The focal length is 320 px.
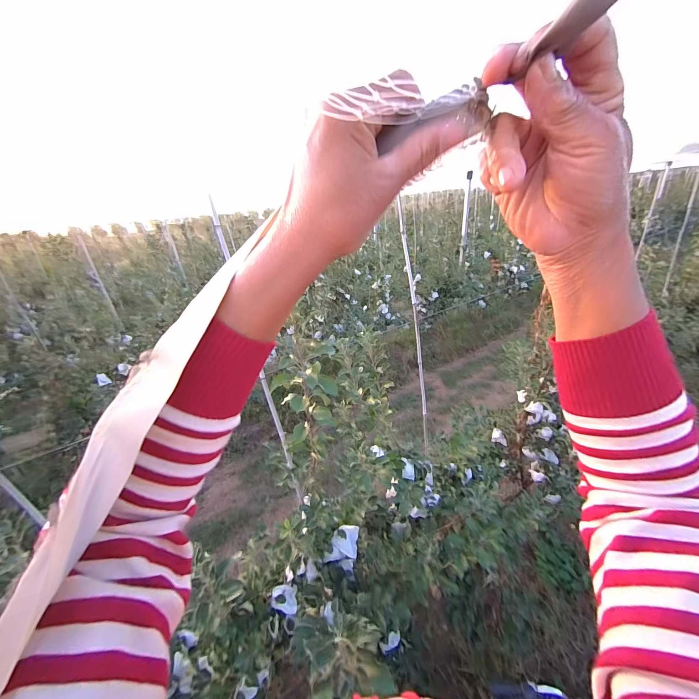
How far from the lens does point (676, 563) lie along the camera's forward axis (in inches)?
8.30

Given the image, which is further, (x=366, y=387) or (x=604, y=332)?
(x=366, y=387)

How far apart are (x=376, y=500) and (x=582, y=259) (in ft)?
6.25

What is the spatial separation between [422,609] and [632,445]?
2488 millimetres

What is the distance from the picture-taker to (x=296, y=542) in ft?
3.86

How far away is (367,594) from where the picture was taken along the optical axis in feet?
4.44

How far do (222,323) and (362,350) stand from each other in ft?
4.16

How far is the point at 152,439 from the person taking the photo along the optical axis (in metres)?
0.19

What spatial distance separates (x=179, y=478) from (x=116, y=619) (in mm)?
72

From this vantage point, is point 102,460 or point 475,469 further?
point 475,469

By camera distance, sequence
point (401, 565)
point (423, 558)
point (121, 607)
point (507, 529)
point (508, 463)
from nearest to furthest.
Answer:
point (121, 607) < point (423, 558) < point (401, 565) < point (507, 529) < point (508, 463)

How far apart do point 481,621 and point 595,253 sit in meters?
2.11

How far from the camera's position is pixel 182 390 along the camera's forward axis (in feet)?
0.65

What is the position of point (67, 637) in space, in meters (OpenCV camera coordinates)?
(-0.138, 0.141, 0.156)

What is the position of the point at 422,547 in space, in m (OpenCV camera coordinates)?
(0.289, 0.789, 1.264)

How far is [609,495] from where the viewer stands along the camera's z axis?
0.839 feet

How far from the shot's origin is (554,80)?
163 millimetres

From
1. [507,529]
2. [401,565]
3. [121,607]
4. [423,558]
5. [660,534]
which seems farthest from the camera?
[507,529]

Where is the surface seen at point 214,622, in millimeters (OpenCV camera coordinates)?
(-476, 963, 1121)

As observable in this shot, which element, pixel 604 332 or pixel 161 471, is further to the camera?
pixel 604 332

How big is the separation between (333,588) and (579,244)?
1.64m

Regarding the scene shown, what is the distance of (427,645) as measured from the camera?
194.3cm

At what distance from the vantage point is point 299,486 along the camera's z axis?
135.1cm
